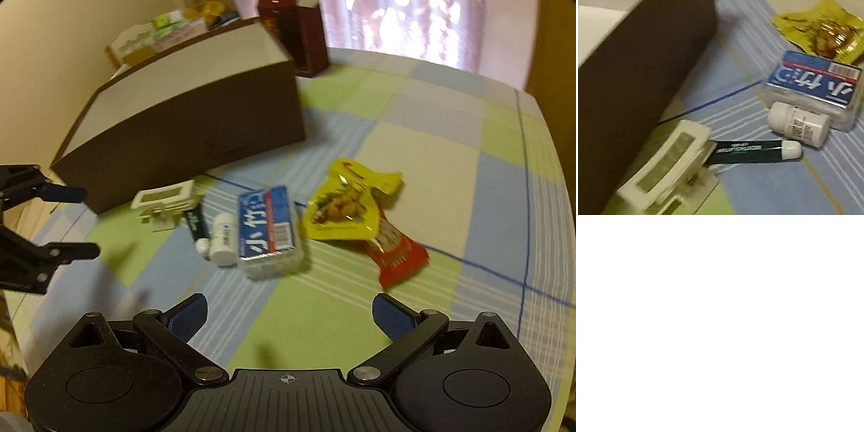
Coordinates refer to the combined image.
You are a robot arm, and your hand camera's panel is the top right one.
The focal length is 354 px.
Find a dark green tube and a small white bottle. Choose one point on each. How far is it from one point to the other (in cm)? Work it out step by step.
Dark green tube: pixel (751, 151), depth ~ 27.4 cm
Small white bottle: pixel (798, 125), depth ~ 26.3 cm
Gap in the image plane ~ 4.1 cm
Depth gap = 27.4 - 26.3 = 1.1 cm
Straight-line distance = sqrt(gap in the image plane**2 + depth gap**2) = sqrt(4.1**2 + 1.1**2) = 4.2 cm
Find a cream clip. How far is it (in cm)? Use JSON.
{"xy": [666, 174], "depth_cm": 25.9}
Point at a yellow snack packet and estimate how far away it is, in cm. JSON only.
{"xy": [827, 34], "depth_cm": 32.5}
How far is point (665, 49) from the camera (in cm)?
29.8
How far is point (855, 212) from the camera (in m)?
0.232
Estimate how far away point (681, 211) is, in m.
0.266
